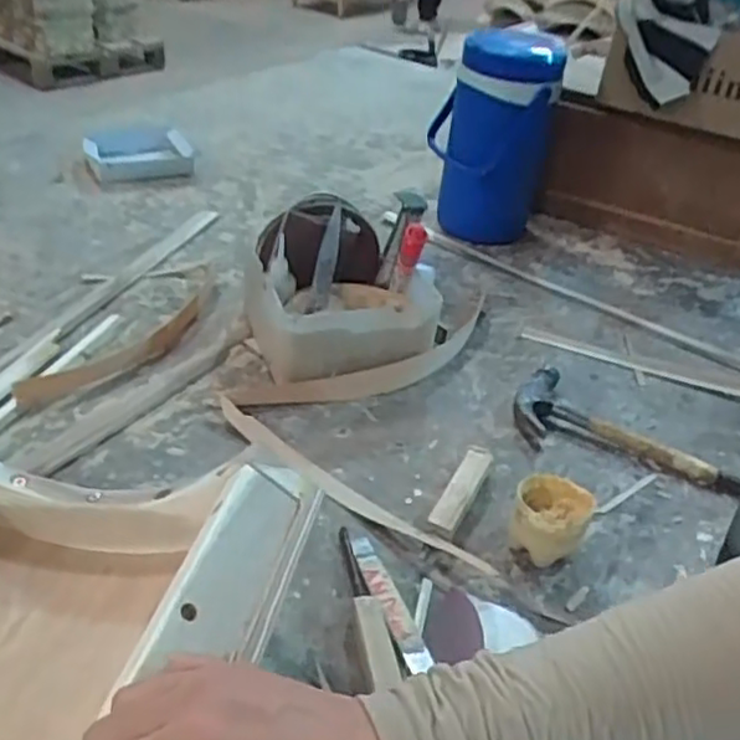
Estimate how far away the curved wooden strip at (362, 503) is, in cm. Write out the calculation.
Opposite edges: (220, 403), (490, 576)
True size ≈ 25.2 cm
Apparent size = sqrt((490 - 220)^2 + (576 - 403)^2) = 321 px
Focal length ≈ 780 px
Depth = focal length * true size / apparent size = 780 * 25.2 / 321 = 61.2 cm
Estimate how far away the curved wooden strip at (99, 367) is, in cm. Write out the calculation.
Opposite edges: (17, 405), (197, 316)
True size ≈ 18.3 cm
Apparent size = sqrt((197 - 17)^2 + (405 - 316)^2) = 201 px
Depth = focal length * true size / apparent size = 780 * 18.3 / 201 = 71.0 cm
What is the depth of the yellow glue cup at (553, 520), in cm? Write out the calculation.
Opposite edges: (546, 473), (546, 567)
True size ≈ 7.0 cm
Apparent size = 567 - 473 = 94 px
Depth = focal length * true size / apparent size = 780 * 7.0 / 94 = 58.1 cm
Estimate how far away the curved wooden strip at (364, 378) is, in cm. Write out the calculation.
Opposite edges: (224, 396), (485, 299)
True size ≈ 26.8 cm
Apparent size = sqrt((485 - 224)^2 + (396 - 299)^2) = 278 px
Depth = focal length * true size / apparent size = 780 * 26.8 / 278 = 75.2 cm
